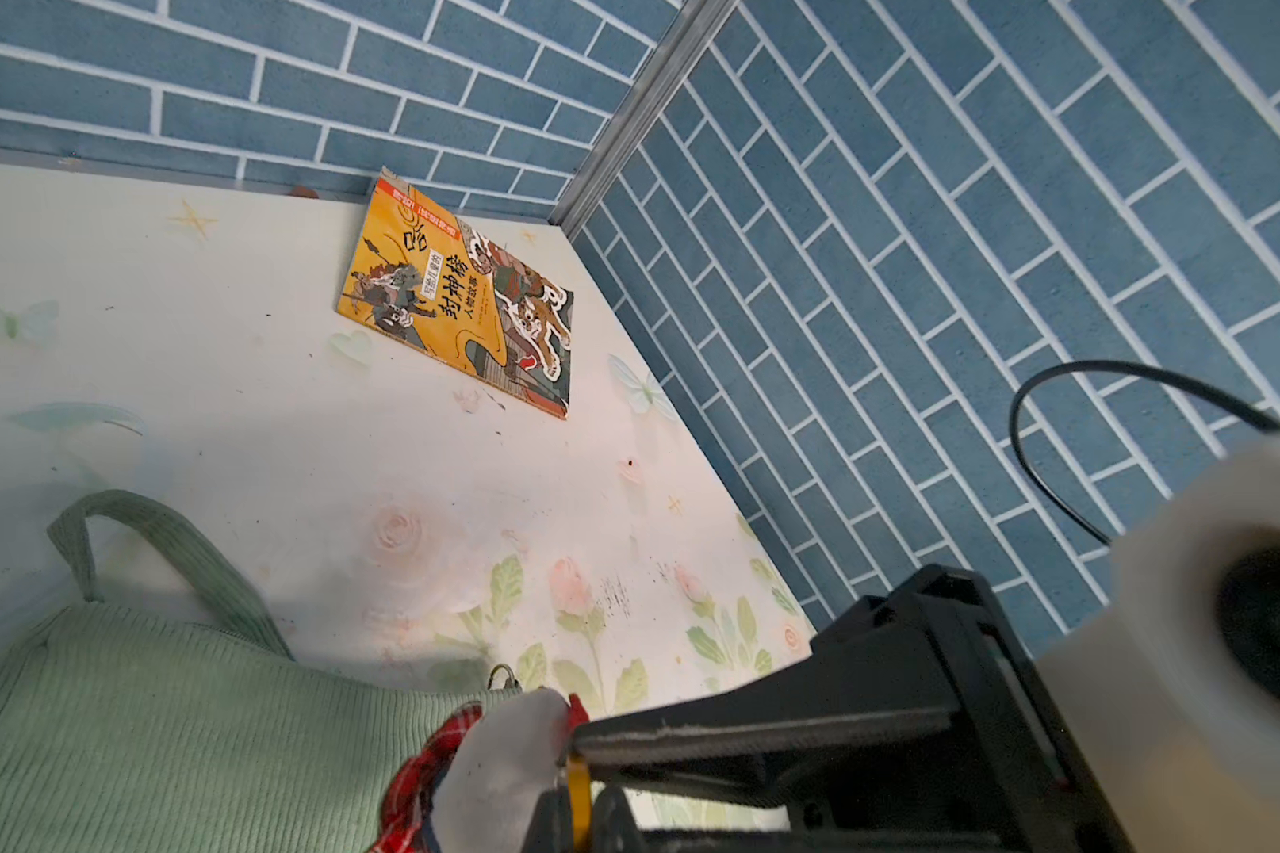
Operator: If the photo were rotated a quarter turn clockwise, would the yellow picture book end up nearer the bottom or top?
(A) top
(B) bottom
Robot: (A)
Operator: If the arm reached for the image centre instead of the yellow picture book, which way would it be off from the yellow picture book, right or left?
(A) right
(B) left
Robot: (A)
